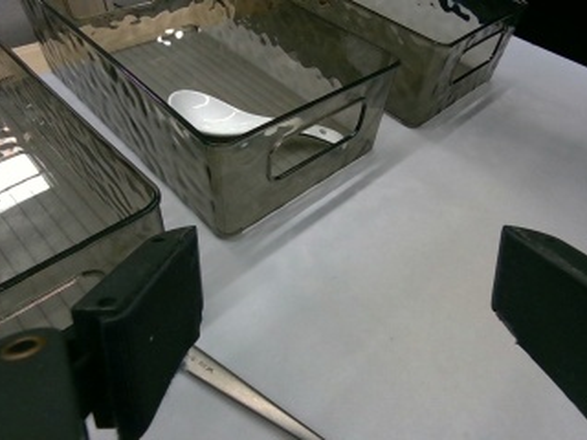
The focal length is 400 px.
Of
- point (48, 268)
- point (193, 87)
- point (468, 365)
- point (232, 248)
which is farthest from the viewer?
point (193, 87)

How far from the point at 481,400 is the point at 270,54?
314mm

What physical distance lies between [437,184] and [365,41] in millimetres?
117

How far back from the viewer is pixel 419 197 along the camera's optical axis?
0.288 meters

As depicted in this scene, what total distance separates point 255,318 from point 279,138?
0.099 metres

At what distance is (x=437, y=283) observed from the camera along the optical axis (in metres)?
0.240

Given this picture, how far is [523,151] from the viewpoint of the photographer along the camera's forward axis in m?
0.333

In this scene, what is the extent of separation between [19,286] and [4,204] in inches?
5.66

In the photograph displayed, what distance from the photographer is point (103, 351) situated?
0.211ft

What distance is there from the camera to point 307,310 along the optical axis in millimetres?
223

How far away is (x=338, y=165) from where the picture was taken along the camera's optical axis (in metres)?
0.293

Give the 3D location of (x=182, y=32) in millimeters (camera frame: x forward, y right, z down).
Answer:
(416, -113, -194)

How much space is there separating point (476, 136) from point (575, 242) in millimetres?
122

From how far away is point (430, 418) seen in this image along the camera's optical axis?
18.9cm

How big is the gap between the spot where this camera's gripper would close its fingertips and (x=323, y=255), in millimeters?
136

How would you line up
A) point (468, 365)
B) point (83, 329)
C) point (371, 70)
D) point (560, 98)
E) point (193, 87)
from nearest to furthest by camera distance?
1. point (83, 329)
2. point (468, 365)
3. point (371, 70)
4. point (193, 87)
5. point (560, 98)

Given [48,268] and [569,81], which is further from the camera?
[569,81]

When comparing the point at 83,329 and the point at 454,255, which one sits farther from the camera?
the point at 454,255

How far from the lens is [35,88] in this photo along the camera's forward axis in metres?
0.228

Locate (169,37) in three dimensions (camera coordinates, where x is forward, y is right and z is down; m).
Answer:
(0.408, -0.124, -0.184)

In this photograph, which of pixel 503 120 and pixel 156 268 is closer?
pixel 156 268

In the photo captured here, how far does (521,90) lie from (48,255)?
1.446 ft

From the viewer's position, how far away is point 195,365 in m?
0.199

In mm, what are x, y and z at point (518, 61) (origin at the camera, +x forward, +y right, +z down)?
(442, 260, -183)

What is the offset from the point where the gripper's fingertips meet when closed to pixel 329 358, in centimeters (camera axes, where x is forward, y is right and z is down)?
(9.3, 0.2, 6.4)

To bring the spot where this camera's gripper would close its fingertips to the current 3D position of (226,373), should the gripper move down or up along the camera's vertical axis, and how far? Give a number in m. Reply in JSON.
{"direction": "down", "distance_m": 0.068}

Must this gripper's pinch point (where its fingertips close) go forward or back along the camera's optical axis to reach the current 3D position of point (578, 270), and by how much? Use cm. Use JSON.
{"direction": "back", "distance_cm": 4.1}
